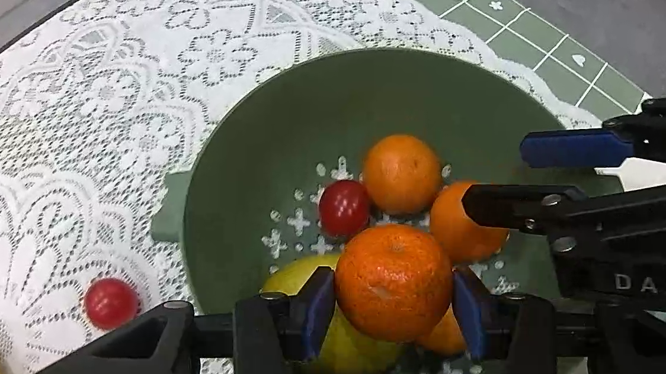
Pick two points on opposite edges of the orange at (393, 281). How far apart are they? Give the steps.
True size ≈ 3.9 cm
Opposite edges: (393, 224), (393, 341)
Apparent size = 341 − 224 = 117 px
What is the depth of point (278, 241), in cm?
24.8
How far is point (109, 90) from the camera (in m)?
0.294
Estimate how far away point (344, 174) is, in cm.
27.8
